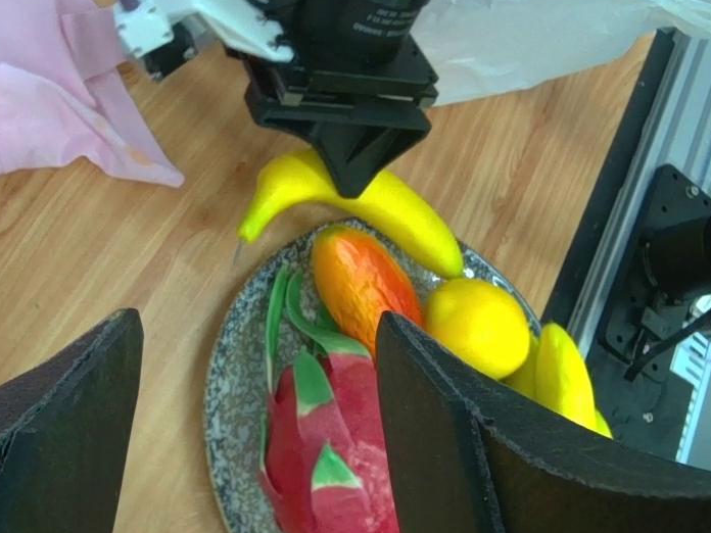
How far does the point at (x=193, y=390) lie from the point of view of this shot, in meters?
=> 0.40 m
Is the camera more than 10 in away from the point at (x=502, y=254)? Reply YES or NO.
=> YES
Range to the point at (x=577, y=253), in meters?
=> 0.59 m
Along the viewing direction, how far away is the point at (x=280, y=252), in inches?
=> 17 in
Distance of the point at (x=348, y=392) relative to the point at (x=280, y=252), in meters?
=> 0.11 m
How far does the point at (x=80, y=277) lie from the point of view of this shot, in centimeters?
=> 39 cm
